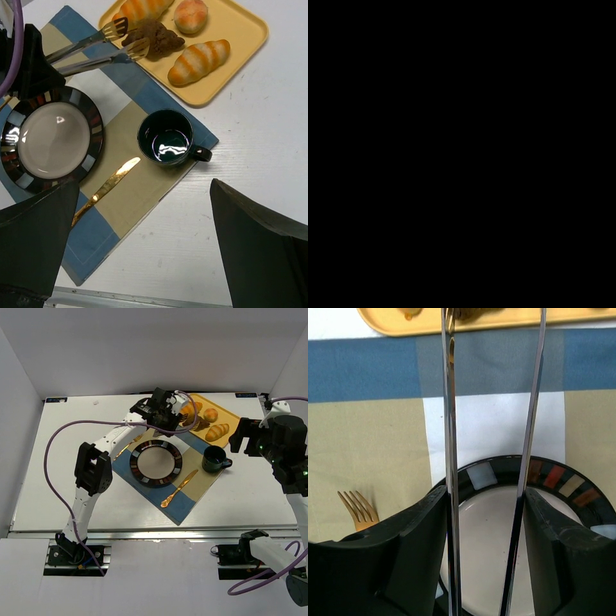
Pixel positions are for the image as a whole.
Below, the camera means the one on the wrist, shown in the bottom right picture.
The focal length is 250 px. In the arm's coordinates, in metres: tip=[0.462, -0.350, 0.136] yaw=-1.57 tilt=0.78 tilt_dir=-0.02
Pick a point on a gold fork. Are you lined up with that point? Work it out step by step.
Gold fork: pixel (359, 506)
Spot straight below the gripper: (488, 472)
Offset right in the picture: about -0.138 m
Offset up in the picture: about -0.039 m
Picture right, in the arm's axes = (cos(yaw), sin(yaw)) = (cos(-1.57), sin(-1.57)) = (0.001, -1.000)
Picture up, in the arm's axes = (-sin(yaw), cos(yaw)) = (1.000, 0.001)
Move = offset right * picture right + offset up * picture up = -0.138 * (0.001, -1.000) + (-0.039) * (1.000, 0.001) = (-0.039, 0.138) m
Goal = tip + move = (0.462, -0.350) + (-0.039, 0.138) = (0.423, -0.212) m
Length of the move = sqrt((-0.039)^2 + 0.138^2) = 0.143 m
Lined up (within 0.02 m)? 0.143 >= 0.02, so no
